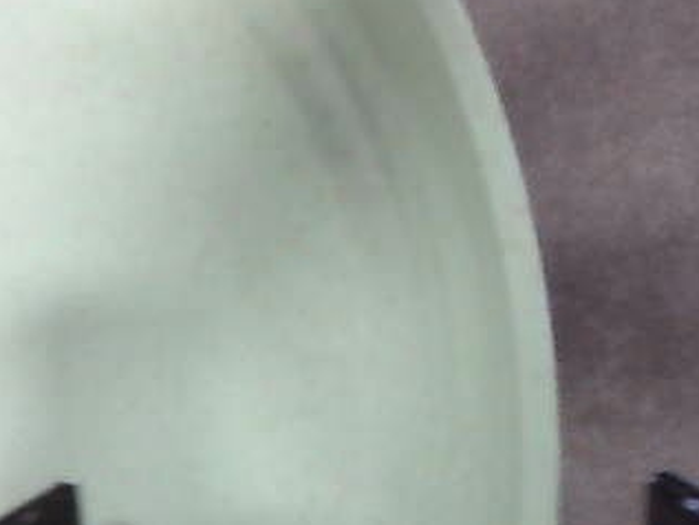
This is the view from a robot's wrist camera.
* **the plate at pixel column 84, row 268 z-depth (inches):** 6
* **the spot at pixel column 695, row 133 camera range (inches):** 11
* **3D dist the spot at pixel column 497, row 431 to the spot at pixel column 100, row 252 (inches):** 3
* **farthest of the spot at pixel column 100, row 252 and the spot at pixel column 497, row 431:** spot at pixel column 100, row 252
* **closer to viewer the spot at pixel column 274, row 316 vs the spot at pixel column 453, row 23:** spot at pixel column 453, row 23
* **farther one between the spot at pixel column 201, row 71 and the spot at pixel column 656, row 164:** spot at pixel column 656, row 164
